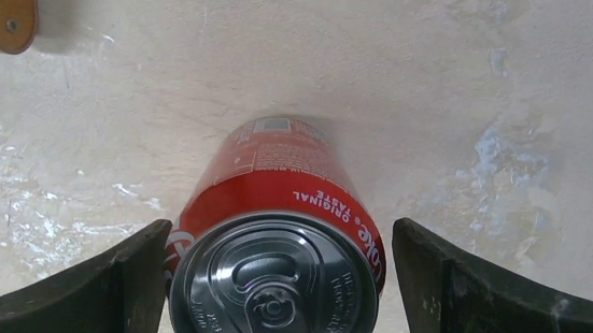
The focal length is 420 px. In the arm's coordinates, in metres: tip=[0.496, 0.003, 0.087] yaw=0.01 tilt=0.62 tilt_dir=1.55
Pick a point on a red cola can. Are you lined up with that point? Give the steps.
Red cola can: at (274, 250)
Spot straight below the gripper: (282, 226)
Gap right in the image ~ -0.003 m
Gap up in the image ~ 0.011 m (measured in the arm's xy plane; from this camera angle, the point appears below the landing spot)
Image right, in the arm's axes = (cos(yaw), sin(yaw)) = (cos(0.01), sin(0.01)) = (1.000, 0.010)
Image up, in the arm's axes = (-sin(yaw), cos(yaw)) = (-0.010, 1.000)
Move = gap right * image right + gap up * image up = -0.003 * (1.000, 0.010) + 0.011 * (-0.010, 1.000) = (-0.003, 0.011) m
New position = tip + move = (0.496, 0.003) + (-0.003, 0.011) = (0.493, 0.014) m
Length of the move = sqrt((-0.003)**2 + 0.011**2) = 0.011 m
Lined up (within 0.02 m)? 0.011 < 0.02, so yes
